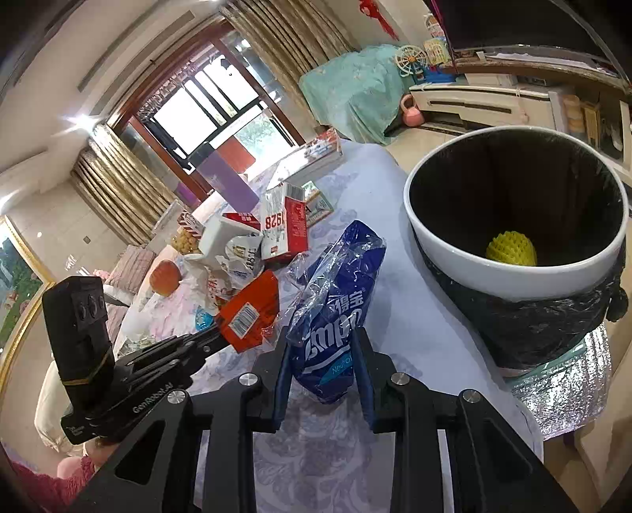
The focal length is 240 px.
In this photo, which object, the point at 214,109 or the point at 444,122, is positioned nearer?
the point at 444,122

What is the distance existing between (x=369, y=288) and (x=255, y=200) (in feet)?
1.482

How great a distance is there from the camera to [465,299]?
0.124 meters

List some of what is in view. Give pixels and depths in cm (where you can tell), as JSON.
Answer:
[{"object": "blue tissue wrapper", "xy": [336, 300], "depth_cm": 12.0}, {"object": "yellow foam net", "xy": [512, 249]}, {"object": "bin", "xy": [514, 276], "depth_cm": 8.9}]

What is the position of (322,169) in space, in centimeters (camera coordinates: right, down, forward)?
(0.0, -16.7, 37.3)

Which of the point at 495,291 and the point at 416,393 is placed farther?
the point at 495,291

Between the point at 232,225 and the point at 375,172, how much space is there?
18.5cm

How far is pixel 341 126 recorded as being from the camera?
5.495ft

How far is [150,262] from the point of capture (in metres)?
1.909

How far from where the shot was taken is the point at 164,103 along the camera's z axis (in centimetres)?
220.2

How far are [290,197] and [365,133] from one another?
159.3cm

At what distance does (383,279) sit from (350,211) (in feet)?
0.342

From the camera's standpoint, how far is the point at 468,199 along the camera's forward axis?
0.204 meters

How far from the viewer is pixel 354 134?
159.2cm

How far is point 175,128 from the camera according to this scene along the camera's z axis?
8.395 ft

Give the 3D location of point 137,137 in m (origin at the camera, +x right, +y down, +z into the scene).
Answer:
(-1.978, -1.438, 1.757)

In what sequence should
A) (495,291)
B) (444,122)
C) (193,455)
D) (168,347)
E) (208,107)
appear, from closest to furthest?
(193,455) < (495,291) < (168,347) < (444,122) < (208,107)

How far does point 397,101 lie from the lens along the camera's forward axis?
1.373 meters
